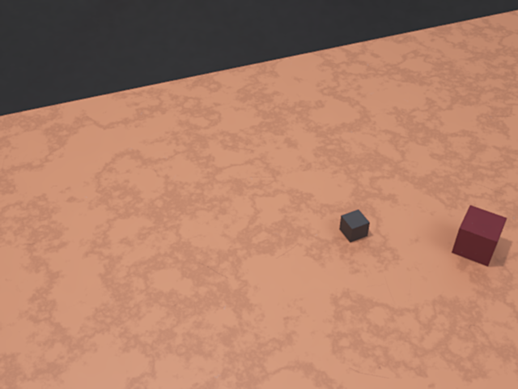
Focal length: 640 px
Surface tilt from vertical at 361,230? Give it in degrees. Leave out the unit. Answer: 1
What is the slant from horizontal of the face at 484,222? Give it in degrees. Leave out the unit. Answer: 0
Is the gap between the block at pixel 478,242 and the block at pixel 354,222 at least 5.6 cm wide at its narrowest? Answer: yes
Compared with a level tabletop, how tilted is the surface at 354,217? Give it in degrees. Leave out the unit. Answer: 0
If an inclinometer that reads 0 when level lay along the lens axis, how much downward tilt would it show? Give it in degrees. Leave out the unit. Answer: 43
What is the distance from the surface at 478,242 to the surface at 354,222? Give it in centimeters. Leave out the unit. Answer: 13.6
